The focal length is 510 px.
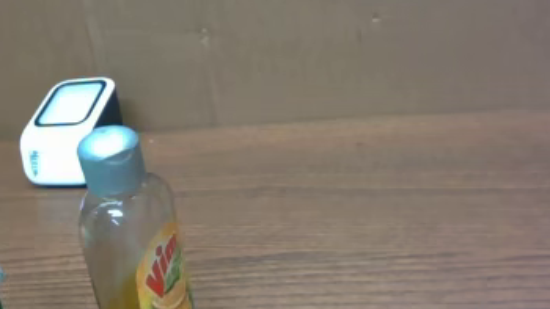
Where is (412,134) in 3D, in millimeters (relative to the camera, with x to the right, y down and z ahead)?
(142, -22, 575)

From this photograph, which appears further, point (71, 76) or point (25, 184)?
point (71, 76)

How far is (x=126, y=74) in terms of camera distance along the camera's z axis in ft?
2.07

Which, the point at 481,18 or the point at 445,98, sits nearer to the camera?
the point at 481,18

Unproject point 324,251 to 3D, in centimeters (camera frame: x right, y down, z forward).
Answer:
(3.6, 7.5, 40.8)

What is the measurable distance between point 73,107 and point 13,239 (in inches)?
6.62

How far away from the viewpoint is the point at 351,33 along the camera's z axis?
584 mm

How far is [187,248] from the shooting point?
42.4 centimetres

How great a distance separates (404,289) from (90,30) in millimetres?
469

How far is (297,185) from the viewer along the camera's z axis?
0.50 m

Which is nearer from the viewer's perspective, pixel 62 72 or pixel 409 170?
pixel 409 170

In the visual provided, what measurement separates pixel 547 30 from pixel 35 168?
0.55 meters

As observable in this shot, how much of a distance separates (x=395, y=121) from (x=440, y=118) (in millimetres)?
47

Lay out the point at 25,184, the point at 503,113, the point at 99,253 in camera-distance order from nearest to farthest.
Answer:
the point at 99,253 → the point at 25,184 → the point at 503,113

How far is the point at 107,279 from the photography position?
25.3 centimetres

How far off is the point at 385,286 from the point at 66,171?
346 millimetres

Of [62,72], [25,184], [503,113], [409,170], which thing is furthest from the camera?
[62,72]

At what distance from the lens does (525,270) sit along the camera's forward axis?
375 millimetres

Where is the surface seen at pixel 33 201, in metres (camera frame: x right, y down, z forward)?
(-0.261, 0.052, 0.518)

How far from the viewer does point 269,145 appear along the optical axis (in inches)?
23.08

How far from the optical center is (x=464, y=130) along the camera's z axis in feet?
1.87

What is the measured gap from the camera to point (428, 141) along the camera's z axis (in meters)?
0.56

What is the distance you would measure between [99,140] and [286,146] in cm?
35.7
